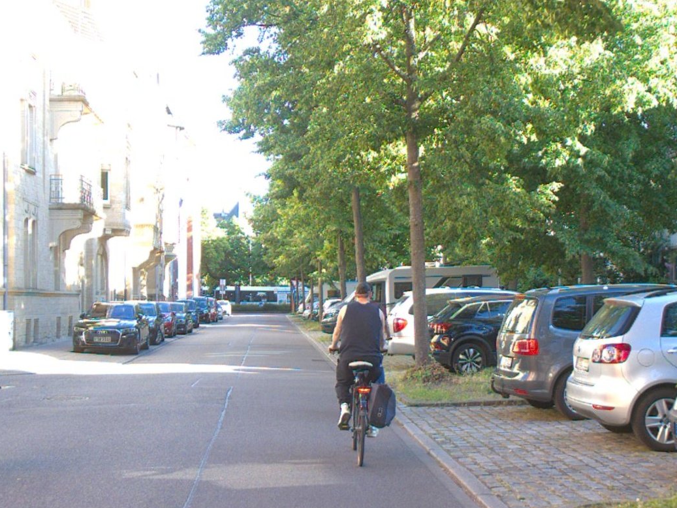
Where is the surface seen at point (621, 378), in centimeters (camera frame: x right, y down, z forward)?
(287, 121, 1082)

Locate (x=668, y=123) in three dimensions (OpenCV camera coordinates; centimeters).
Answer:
(828, -310, 2705)

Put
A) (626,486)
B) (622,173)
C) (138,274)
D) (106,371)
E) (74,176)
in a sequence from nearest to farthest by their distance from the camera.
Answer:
1. (626,486)
2. (106,371)
3. (622,173)
4. (74,176)
5. (138,274)

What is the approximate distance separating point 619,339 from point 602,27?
3.76 meters

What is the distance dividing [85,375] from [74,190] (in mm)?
19505

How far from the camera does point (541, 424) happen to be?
41.9 ft

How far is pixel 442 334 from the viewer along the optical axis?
70.1 feet

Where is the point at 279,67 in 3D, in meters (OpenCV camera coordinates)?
(-1.11, -3.32, 19.85)

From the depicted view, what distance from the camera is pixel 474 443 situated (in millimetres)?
11318

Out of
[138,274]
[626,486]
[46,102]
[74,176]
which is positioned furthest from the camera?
[138,274]

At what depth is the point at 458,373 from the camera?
1896 cm

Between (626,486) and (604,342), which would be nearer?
(626,486)

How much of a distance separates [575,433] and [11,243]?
22535mm

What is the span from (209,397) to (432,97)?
27.0 feet

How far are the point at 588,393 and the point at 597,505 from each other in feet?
12.5

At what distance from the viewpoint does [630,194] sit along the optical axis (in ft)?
89.3

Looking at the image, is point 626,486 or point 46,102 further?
point 46,102

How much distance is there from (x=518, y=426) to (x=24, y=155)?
2375 centimetres

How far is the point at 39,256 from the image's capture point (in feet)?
111

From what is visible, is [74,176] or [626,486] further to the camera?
[74,176]

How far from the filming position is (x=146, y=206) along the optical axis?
2244 inches

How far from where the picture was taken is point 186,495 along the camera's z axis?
8.27 m

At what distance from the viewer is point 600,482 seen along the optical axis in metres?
8.82
